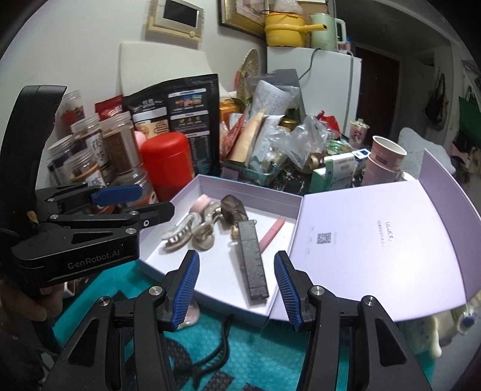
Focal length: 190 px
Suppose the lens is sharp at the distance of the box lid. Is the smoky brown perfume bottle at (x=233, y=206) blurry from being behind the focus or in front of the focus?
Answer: behind the focus
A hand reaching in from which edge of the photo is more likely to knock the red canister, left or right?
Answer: left
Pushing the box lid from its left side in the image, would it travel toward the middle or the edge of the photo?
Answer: the edge
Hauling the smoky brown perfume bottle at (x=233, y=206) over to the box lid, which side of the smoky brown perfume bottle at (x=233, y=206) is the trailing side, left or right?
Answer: left
